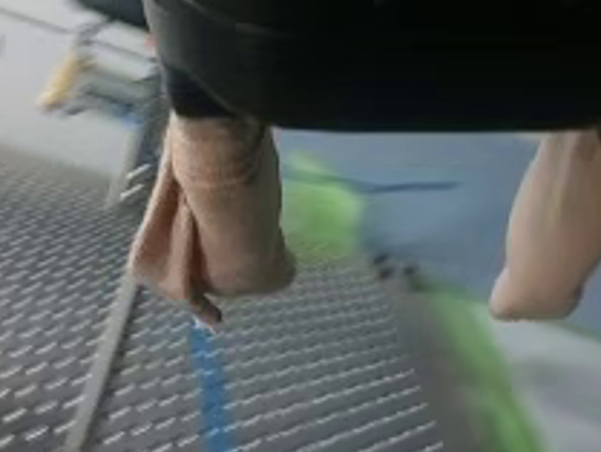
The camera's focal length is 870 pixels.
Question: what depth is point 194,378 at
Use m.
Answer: 0.443 m.

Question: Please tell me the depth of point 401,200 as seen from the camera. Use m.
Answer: 0.923 m.

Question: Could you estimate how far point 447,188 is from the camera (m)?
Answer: 0.997 m.

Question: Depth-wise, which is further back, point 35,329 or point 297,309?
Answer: Point 297,309.

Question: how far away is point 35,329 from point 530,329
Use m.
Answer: 0.418 m.

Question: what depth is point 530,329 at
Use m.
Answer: 0.711 m.

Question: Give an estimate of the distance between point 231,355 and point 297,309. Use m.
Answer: 0.102 m.

